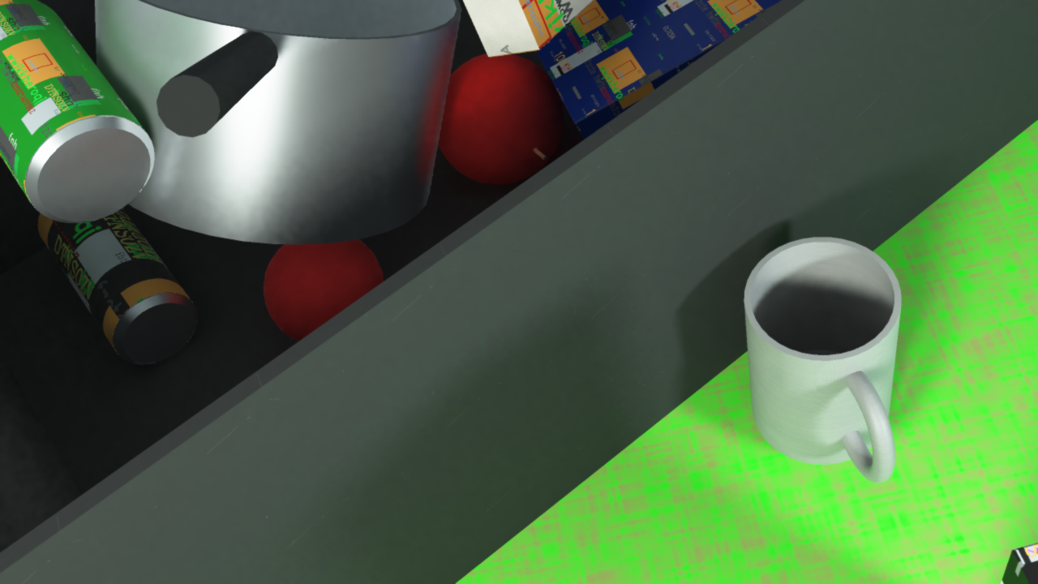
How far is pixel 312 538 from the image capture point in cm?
49.9

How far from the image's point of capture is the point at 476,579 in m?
0.60

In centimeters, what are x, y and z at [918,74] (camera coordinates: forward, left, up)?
(58.2, -19.9, 10.8)

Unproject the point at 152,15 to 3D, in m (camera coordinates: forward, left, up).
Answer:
(0.573, 0.180, 0.135)

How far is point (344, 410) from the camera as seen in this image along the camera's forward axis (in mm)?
460

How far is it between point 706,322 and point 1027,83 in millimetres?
245

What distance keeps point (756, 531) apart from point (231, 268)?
376 mm

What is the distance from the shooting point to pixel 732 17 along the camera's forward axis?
61.0cm

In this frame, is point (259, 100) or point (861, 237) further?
point (861, 237)

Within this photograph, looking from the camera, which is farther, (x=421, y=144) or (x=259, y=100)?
(x=421, y=144)

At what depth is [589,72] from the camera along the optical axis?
0.64 meters

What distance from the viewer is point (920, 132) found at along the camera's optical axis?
24.44 inches

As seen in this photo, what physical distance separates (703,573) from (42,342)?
44.7cm

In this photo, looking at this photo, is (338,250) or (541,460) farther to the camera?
(338,250)

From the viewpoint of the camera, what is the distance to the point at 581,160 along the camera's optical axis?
1.502ft

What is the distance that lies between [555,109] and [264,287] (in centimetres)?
20.5

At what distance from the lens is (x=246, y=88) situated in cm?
47.5
